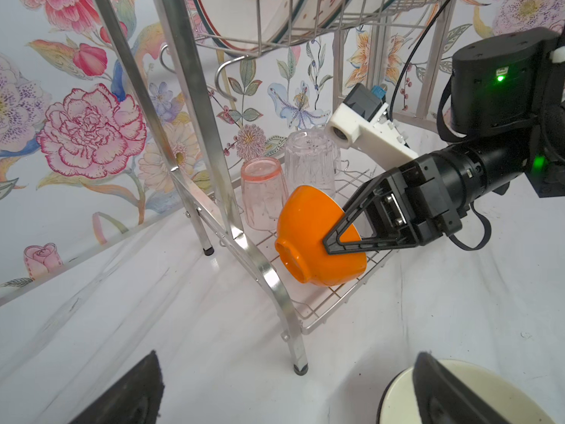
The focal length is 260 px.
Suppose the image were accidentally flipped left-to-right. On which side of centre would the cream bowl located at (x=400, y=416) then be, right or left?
Left.
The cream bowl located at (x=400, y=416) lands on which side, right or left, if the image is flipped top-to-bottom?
Right.
